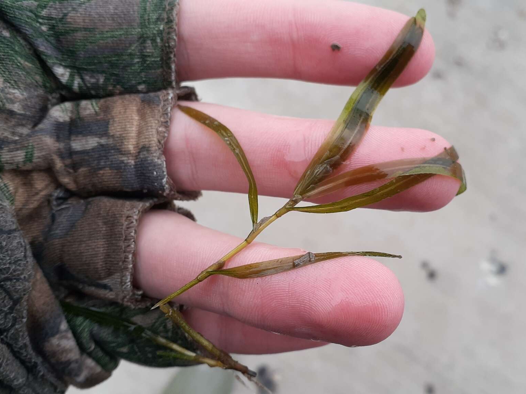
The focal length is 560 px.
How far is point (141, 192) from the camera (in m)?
0.116
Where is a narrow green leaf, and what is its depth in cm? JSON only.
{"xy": [290, 263], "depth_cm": 9.9}
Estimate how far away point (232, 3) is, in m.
0.118
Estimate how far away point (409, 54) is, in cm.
11.4
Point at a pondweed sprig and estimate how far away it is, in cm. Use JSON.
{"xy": [325, 177], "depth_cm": 10.9}
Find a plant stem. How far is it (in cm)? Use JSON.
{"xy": [233, 251], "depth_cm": 10.3}
